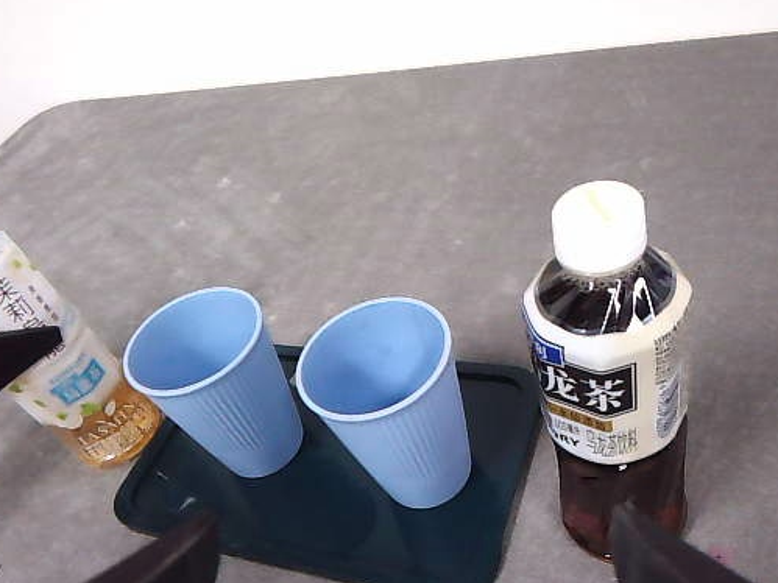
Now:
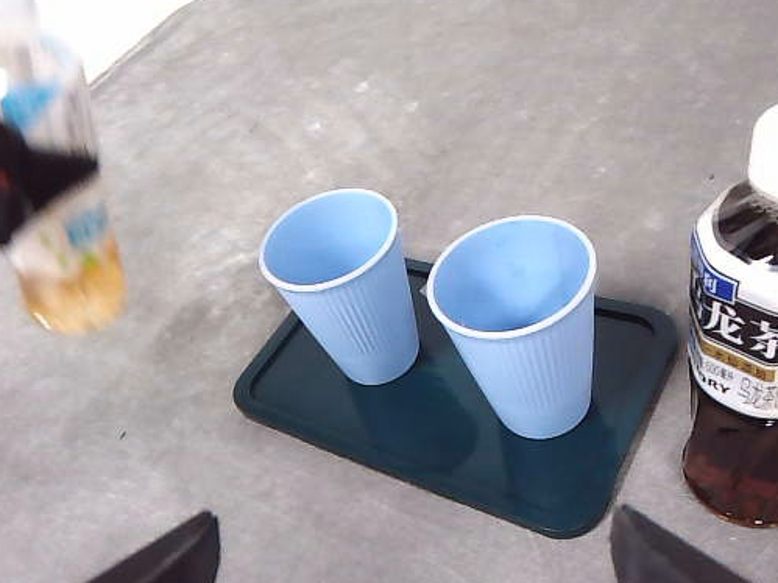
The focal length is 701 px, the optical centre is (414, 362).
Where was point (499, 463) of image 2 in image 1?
[395, 538]
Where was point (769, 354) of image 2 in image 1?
[602, 407]
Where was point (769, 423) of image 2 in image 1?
[621, 467]
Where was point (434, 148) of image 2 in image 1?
[299, 236]
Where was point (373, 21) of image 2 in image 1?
[229, 118]
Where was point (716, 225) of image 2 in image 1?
[538, 298]
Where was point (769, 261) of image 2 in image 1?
[585, 326]
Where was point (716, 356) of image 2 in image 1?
[561, 413]
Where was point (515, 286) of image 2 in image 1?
[384, 363]
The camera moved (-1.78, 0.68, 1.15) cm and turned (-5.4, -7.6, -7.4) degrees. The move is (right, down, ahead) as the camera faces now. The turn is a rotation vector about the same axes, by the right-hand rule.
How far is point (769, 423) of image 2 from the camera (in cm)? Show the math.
In image 1: (621, 467)
Lens distortion: small
Without the rotation = (621, 467) rotated by (5.4, 7.6, 7.4) degrees = (712, 436)
Shift in x = 712 - 769 = -57 px
Pixels from centre = 712 - 414 = 298 px
Depth = (focal length * move right - pixels from centre * move ahead) / shift = (701 * (-1.78) - 298 * 1.15) / (-57) = (-1247.78 - 342.7) / (-57) = -1590.48 / (-57) = 27.9 cm
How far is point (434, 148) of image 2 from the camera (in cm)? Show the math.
In image 1: (299, 236)
Lens distortion: small
Without the rotation = (299, 236) rotated by (5.4, 7.6, 7.4) degrees = (413, 160)
Shift in x = 413 - 434 = -21 px
Pixels from centre = 413 - 414 = -1 px
Depth = (focal length * move right - pixels from centre * move ahead) / shift = (701 * (-1.78) - (-1) * 1.15) / (-21) = (-1247.78 - (-1.15)) / (-21) = -1246.63 / (-21) = 59.4 cm
